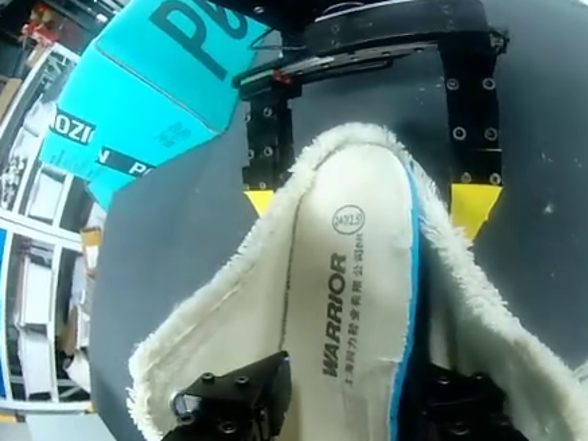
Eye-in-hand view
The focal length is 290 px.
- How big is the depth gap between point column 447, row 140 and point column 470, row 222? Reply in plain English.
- By about 1.8 inches.
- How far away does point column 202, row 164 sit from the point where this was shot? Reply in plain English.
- Around 9.8 inches.
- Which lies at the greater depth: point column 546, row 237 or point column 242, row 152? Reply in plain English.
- Farther: point column 242, row 152
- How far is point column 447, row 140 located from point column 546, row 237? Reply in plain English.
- That's roughly 3.0 inches.
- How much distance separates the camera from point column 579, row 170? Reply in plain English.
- Point column 579, row 170 sits about 3.7 inches away.
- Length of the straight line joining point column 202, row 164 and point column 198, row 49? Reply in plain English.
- Approximately 4.5 inches.
